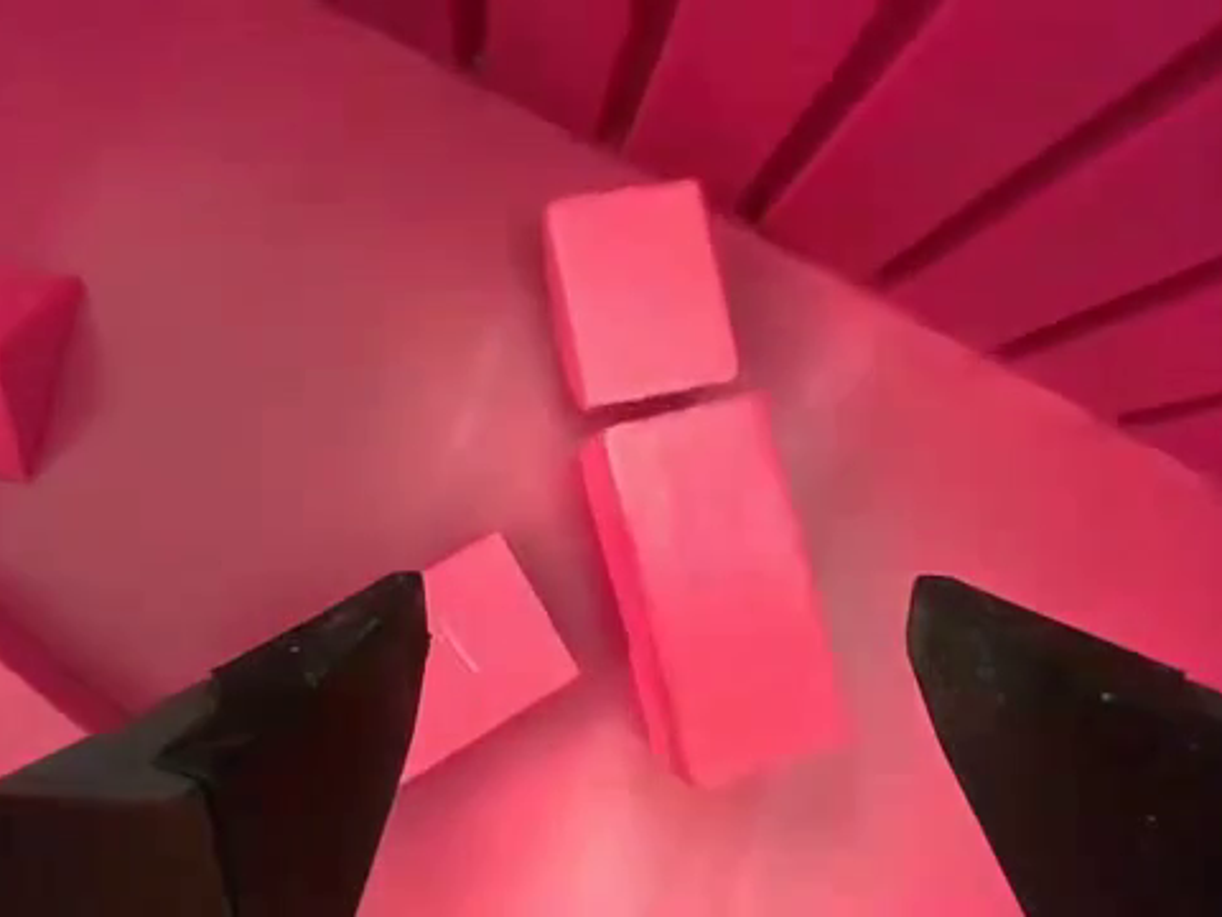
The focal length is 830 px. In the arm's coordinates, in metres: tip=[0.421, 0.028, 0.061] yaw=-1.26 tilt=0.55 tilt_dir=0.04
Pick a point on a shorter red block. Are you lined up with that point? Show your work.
Shorter red block: at (640, 289)
Where the gripper would land: (607, 613)
Error right in the picture ≈ 0.003 m
Error up in the picture ≈ 0.060 m
Picture right, in the arm's axes = (cos(yaw), sin(yaw)) = (cos(-1.26), sin(-1.26)) = (0.306, -0.952)
Picture up, in the arm's axes = (-sin(yaw), cos(yaw)) = (0.952, 0.306)
Move = error right · picture right + error up · picture up = 0.003 · (0.306, -0.952) + 0.060 · (0.952, 0.306) = (0.058, 0.016) m
Target = tip + move = (0.421, 0.028) + (0.058, 0.016) = (0.479, 0.044) m
Length of the move = √(0.058² + 0.016²) = 0.060 m
Lined up (within 0.02 m)? 0.060 ≥ 0.02, so no
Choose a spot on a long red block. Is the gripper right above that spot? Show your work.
Long red block: at (714, 592)
Where the gripper would land: (607, 613)
Error right in the picture ≈ 0.017 m
Error up in the picture ≈ 0.004 m
Picture right, in the arm's axes = (cos(yaw), sin(yaw)) = (cos(-1.26), sin(-1.26)) = (0.306, -0.952)
Picture up, in the arm's axes = (-sin(yaw), cos(yaw)) = (0.952, 0.306)
Move = error right · picture right + error up · picture up = 0.017 · (0.306, -0.952) + 0.004 · (0.952, 0.306) = (0.009, -0.015) m
Target = tip + move = (0.421, 0.028) + (0.009, -0.015) = (0.430, 0.013) m
Length of the move = √(0.009² + (-0.015)²) = 0.017 m
Lined up (within 0.02 m)? 0.017 < 0.02, so yes
